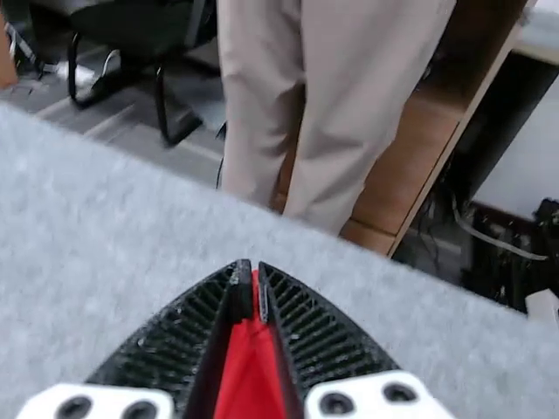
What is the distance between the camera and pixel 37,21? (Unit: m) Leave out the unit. 2.33
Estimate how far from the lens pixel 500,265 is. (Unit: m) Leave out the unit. 1.32
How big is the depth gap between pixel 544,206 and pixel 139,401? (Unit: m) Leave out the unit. 1.28
